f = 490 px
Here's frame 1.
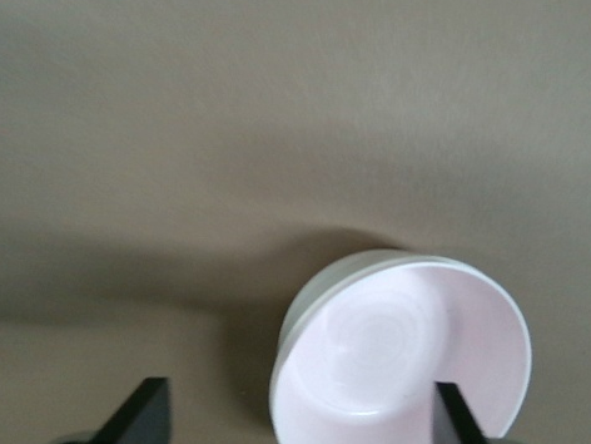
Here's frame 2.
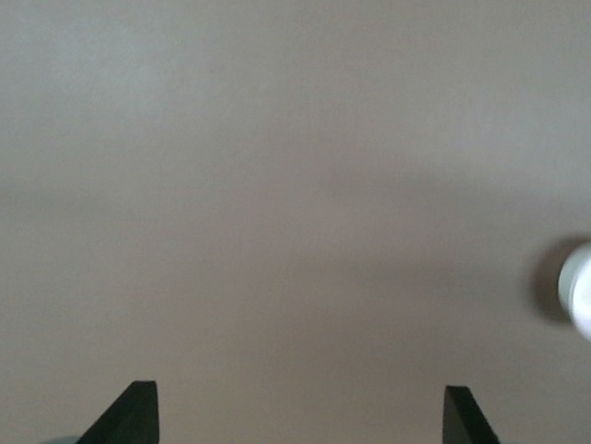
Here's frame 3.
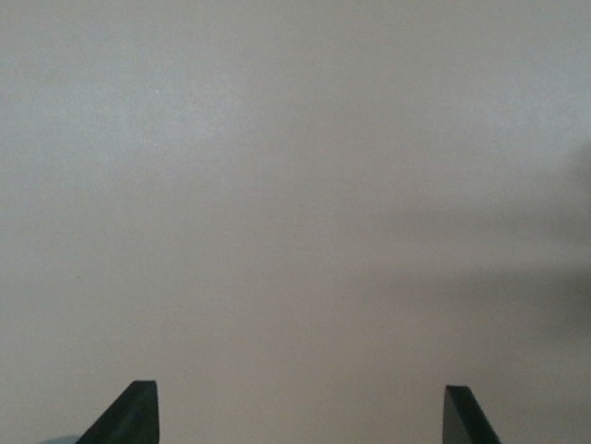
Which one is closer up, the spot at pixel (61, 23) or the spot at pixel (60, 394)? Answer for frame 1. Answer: spot at pixel (61, 23)
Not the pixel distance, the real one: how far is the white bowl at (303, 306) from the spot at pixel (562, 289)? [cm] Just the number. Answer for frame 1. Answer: 15.4
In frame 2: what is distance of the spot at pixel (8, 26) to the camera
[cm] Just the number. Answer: 50.8
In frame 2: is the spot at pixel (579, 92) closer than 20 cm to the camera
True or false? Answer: False
